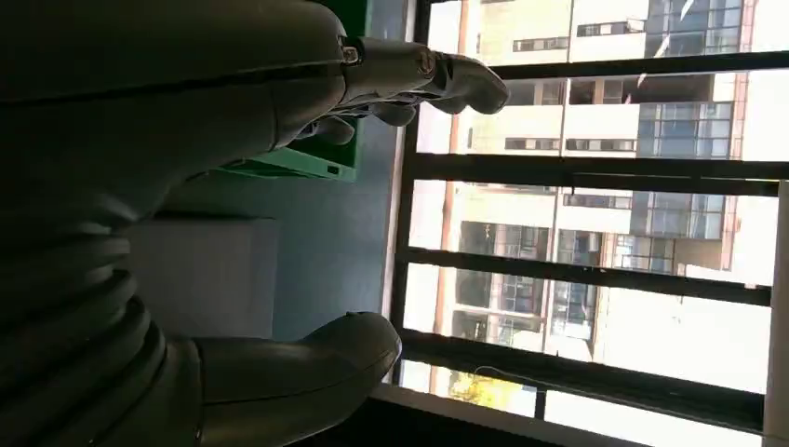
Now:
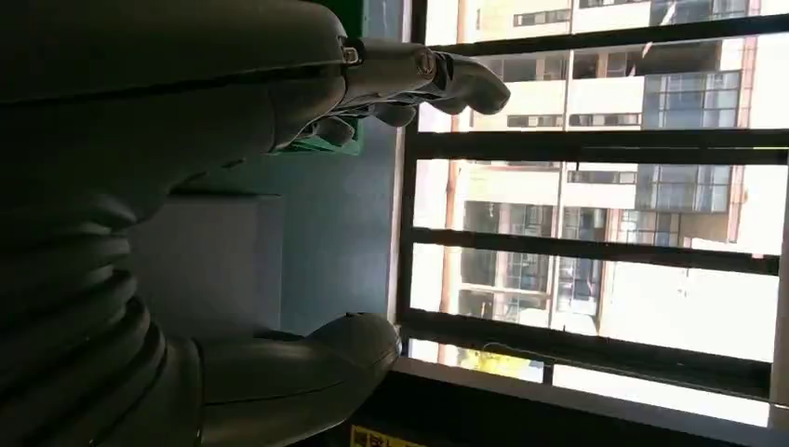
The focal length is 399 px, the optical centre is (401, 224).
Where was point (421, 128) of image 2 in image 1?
[419, 149]
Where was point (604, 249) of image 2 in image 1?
[598, 273]
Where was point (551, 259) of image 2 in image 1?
[546, 282]
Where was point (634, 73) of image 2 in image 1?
[629, 101]
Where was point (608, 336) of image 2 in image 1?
[602, 363]
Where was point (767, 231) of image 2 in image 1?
[759, 260]
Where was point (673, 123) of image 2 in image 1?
[667, 150]
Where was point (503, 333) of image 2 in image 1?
[496, 357]
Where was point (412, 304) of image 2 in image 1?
[405, 325]
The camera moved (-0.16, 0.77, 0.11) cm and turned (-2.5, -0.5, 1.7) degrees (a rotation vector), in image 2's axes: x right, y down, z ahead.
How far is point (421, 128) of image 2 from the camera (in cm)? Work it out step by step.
Same point in image 1: (419, 149)
Lens distortion: small
Corrected for the turn = (419, 149) rotated by (2.5, 0.5, -1.7) degrees = (420, 130)
Disparity in y = 130 - 128 = 2 px, too small to triangulate
Depth: about 211.5 cm
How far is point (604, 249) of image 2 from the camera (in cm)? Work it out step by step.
Same point in image 1: (598, 273)
Lens distortion: small
Corrected for the turn = (598, 273) rotated by (2.5, 0.5, -1.7) degrees = (603, 250)
Disparity in x = 603 - 604 = -1 px, too small to triangulate
Depth: about 183.1 cm
